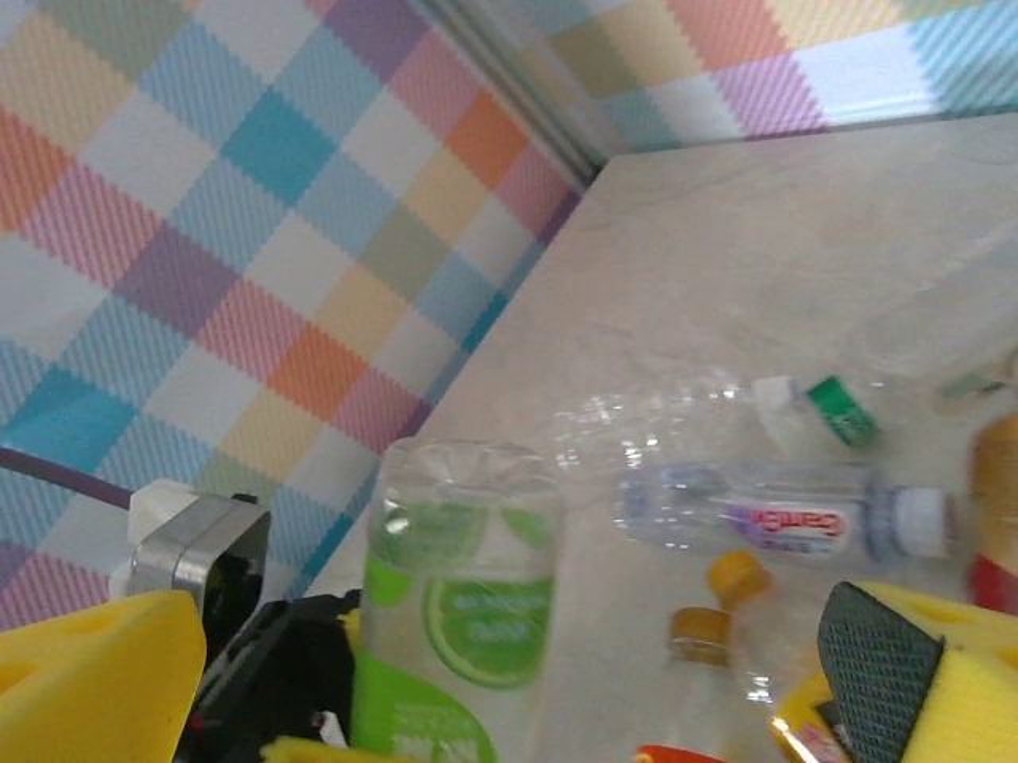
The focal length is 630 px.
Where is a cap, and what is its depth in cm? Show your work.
Pixel: (737, 576)
Edge pixels: (713, 591), (759, 562)
Size in the image = √((759 - 713)² + (591 - 562)²) = 54 px
True size ≈ 2.8 cm
Depth = focal length × true size / size in the image = 630 × 2.8 / 54 = 32.7 cm
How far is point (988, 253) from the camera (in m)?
0.308
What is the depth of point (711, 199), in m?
0.586
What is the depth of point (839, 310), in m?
0.423
